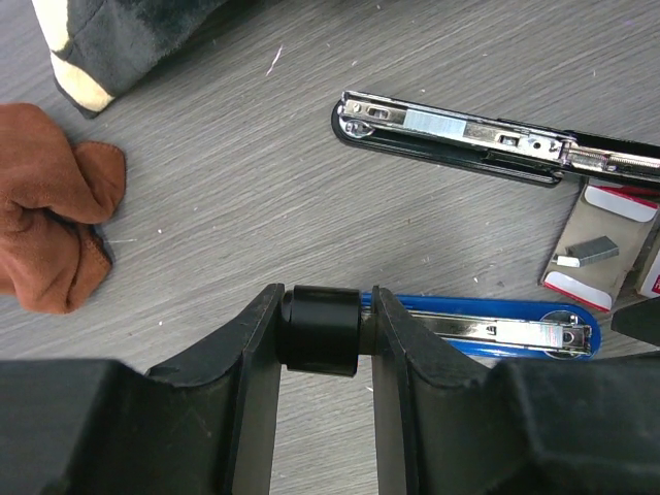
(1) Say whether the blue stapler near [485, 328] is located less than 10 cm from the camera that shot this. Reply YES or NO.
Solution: NO
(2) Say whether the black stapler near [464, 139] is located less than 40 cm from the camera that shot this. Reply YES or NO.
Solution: YES
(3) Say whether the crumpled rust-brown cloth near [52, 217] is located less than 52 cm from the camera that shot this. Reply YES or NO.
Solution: YES
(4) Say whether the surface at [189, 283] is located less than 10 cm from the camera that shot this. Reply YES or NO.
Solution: NO
